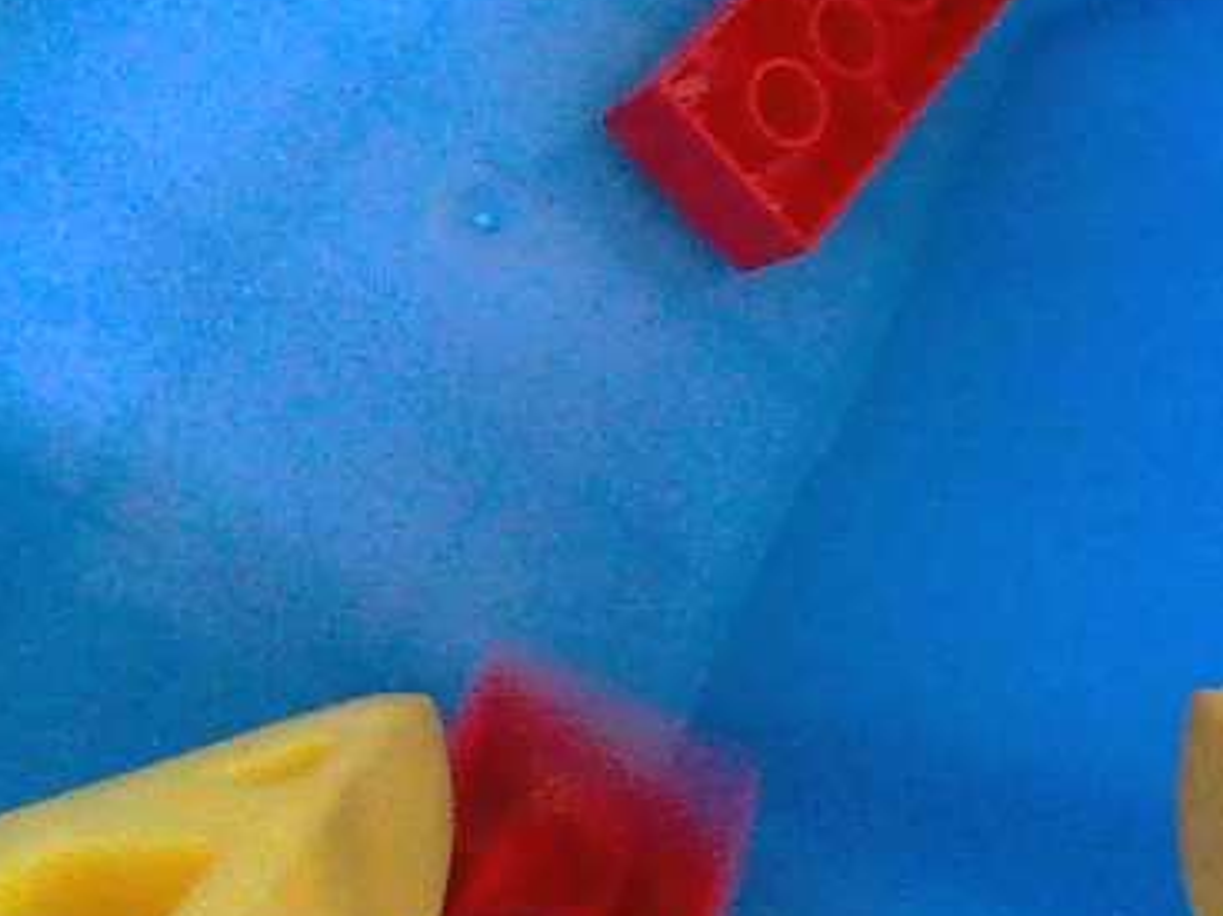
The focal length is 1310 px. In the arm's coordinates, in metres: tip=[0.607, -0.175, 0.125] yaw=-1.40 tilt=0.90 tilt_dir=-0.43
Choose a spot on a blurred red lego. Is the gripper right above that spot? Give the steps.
Blurred red lego: at (561, 871)
Spot straight below the gripper: (526, 720)
Error right in the picture ~ 0.004 m
Error up in the picture ~ -0.015 m
Picture right, in the arm's axes = (cos(yaw), sin(yaw)) = (cos(-1.40), sin(-1.40)) = (0.170, -0.985)
Picture up, in the arm's axes = (-sin(yaw), cos(yaw)) = (0.985, 0.170)
Move = error right * picture right + error up * picture up = 0.004 * (0.170, -0.985) + (-0.015) * (0.985, 0.170) = (-0.014, -0.006) m
Goal = tip + move = (0.607, -0.175) + (-0.014, -0.006) = (0.593, -0.181) m
Distance to move = sqrt((-0.014)**2 + (-0.006)**2) = 0.015 m
Lined up (within 0.02 m)? 0.015 < 0.02, so yes
